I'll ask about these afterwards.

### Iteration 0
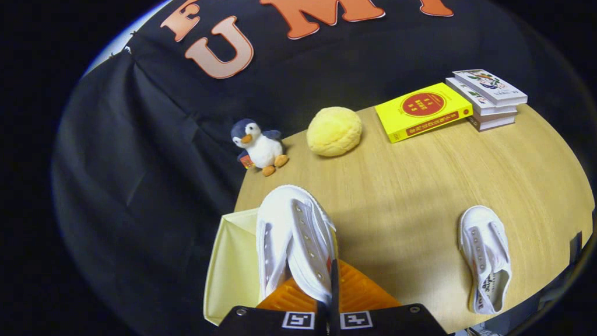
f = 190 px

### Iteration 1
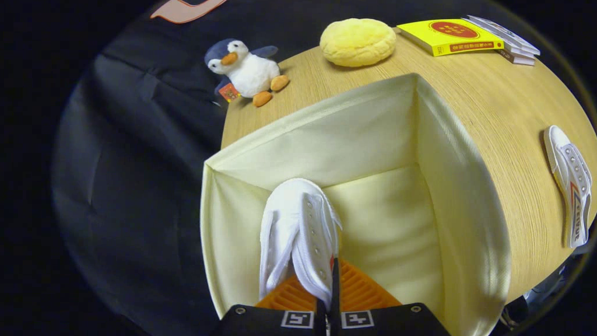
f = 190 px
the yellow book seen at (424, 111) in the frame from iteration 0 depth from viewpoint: 417 millimetres
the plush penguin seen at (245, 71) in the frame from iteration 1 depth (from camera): 375 millimetres
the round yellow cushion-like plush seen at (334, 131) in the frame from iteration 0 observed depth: 482 millimetres
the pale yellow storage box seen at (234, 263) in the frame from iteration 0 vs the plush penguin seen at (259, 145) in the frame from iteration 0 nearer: the pale yellow storage box
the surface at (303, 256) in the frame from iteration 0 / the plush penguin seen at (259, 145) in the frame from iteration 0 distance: 551 millimetres
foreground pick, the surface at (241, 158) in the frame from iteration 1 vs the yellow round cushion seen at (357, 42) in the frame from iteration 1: the surface at (241, 158) in the frame from iteration 1
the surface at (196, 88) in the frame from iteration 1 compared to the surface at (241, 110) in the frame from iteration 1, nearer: the surface at (241, 110) in the frame from iteration 1
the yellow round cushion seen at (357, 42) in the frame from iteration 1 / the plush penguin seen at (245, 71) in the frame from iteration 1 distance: 248 millimetres
